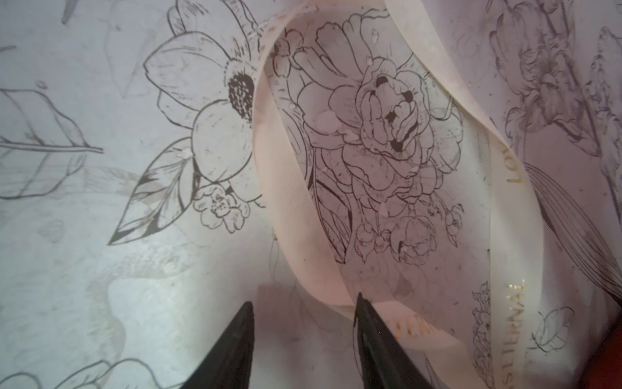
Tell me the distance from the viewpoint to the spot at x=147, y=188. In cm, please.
Roughly 9.5 centimetres

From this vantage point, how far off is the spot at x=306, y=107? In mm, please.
Roughly 113 millimetres

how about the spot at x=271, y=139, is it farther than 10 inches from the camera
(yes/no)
No

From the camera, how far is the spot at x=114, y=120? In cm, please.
Roughly 9.2 centimetres

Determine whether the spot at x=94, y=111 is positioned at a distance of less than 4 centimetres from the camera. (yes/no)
No

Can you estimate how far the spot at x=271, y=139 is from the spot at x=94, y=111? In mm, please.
Roughly 73 millimetres

